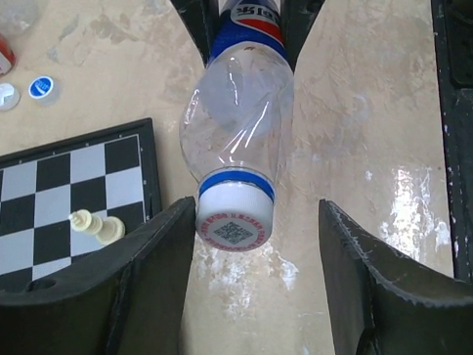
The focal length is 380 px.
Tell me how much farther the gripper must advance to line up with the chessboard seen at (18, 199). Estimated 12.7 cm.
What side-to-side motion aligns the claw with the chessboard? Estimate: 24.3 cm left.
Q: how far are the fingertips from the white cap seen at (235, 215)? Close to 1.4 cm.
